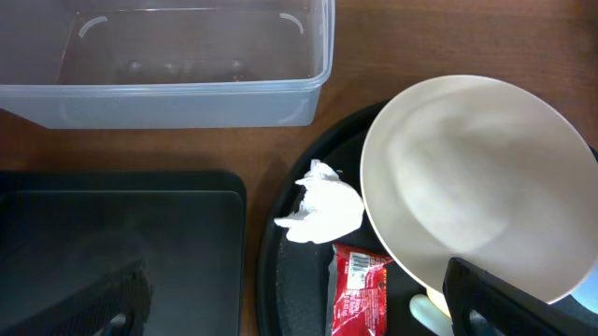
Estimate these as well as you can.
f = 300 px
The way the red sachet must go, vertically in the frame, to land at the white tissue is up.
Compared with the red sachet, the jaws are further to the left in the image.
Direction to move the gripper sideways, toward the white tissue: right.
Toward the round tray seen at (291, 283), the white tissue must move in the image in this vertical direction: down.
